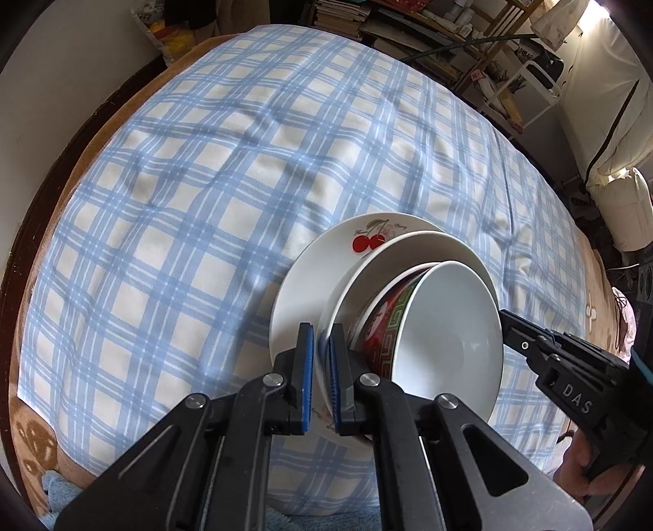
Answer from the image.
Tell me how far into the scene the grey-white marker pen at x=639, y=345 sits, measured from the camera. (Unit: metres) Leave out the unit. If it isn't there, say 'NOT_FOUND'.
NOT_FOUND

Find a cherry plate. Give the pixel, then the depth in metres. If it isn't there, say 'NOT_FOUND'.
x=327, y=278, 0.169 metres

